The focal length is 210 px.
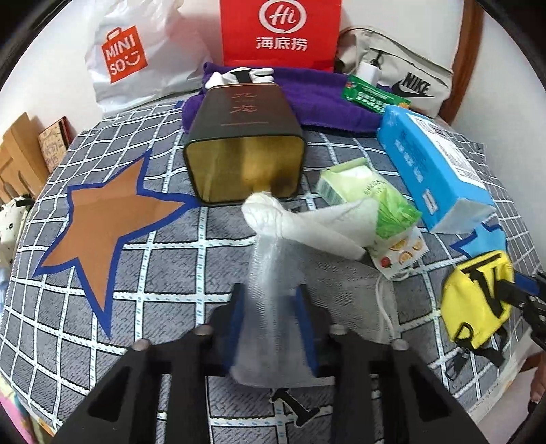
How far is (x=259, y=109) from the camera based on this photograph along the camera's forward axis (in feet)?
0.436

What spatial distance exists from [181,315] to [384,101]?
373 millimetres

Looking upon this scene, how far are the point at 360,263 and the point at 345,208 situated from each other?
0.042m

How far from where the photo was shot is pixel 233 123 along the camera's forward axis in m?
0.120

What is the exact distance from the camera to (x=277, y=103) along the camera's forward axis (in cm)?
14.2

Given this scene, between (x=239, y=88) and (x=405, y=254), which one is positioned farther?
(x=239, y=88)

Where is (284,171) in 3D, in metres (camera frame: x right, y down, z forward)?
(0.011, -0.046, 0.142)

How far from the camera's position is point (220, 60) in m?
0.307

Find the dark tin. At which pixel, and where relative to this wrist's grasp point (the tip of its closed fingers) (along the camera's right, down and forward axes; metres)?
[244, 150], offset (-0.015, -0.089, -0.008)

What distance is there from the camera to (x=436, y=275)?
0.133 metres

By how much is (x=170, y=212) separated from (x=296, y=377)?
149mm

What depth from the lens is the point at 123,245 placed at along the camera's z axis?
13.7 cm

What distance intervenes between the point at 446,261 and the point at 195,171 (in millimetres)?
222

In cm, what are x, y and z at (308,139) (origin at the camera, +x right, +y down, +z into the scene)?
(4.4, -11.0, 21.6)

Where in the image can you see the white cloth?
(307, 222)

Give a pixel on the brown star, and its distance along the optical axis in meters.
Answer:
(102, 225), 0.146 meters

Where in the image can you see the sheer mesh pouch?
(273, 307)

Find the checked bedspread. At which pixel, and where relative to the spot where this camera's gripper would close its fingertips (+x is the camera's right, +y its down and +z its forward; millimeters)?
(143,270), offset (-88, -11, -3)

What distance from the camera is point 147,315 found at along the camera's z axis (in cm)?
11.2

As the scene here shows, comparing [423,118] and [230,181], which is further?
[423,118]

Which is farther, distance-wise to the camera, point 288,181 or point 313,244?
point 288,181

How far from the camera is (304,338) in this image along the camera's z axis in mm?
86
